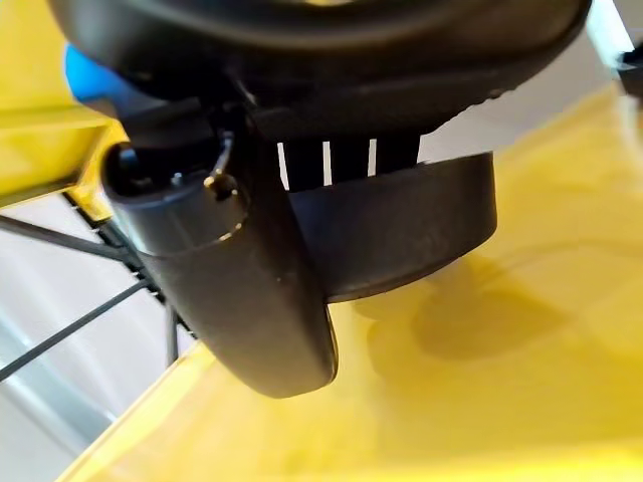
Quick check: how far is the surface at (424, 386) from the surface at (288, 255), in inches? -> Straight line: 3 in.
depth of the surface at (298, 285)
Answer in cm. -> 7 cm.
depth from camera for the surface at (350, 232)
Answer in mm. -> 78 mm from the camera.
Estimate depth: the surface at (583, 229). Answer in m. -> I'd say 0.14 m.
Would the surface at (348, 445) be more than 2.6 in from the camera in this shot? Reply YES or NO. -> YES.
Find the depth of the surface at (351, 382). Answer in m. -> That's 0.14 m.
